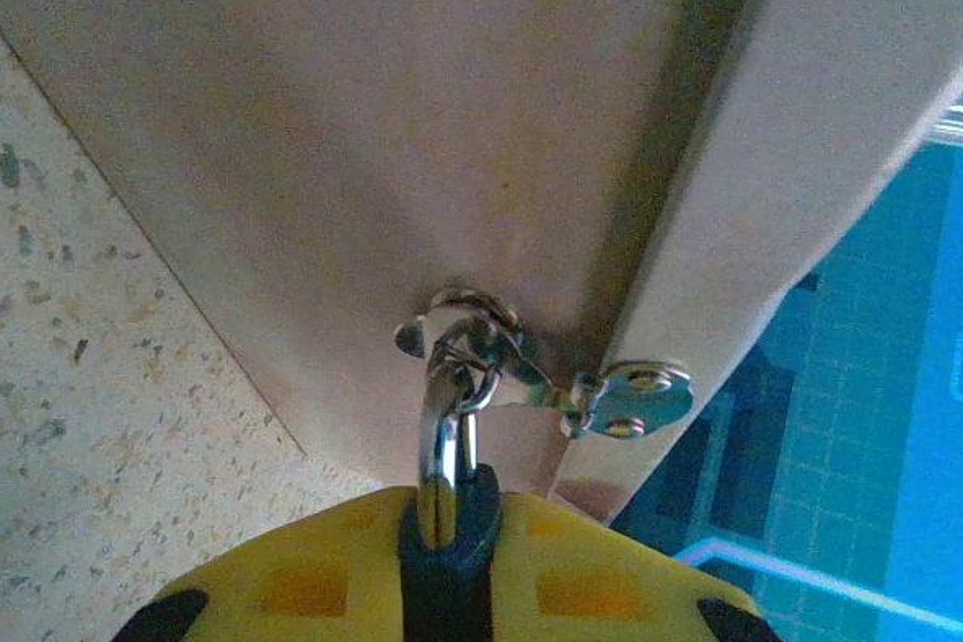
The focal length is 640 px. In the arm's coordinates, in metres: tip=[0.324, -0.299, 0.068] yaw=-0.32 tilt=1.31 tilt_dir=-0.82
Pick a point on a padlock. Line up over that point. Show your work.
Padlock: pixel (447, 497)
Spot straight below the gripper: (119, 418)
Gap right in the image ≈ -0.003 m
Gap up in the image ≈ 0.022 m (measured parallel to the ground, though from here the point appears below the landing spot)
Image right, in the arm's axes = (cos(yaw), sin(yaw)) = (cos(-0.32), sin(-0.32)) = (0.949, -0.315)
Image up, in the arm's axes = (-sin(yaw), cos(yaw)) = (0.315, 0.949)
Move = gap right * image right + gap up * image up = -0.003 * (0.949, -0.315) + 0.022 * (0.315, 0.949) = (0.004, 0.022) m
Goal = tip + move = (0.324, -0.299) + (0.004, 0.022) = (0.328, -0.277) m
Distance to move = sqrt(0.004^2 + 0.022^2) = 0.022 m
Already lined up (within 0.02 m)? 0.022 >= 0.02, so no
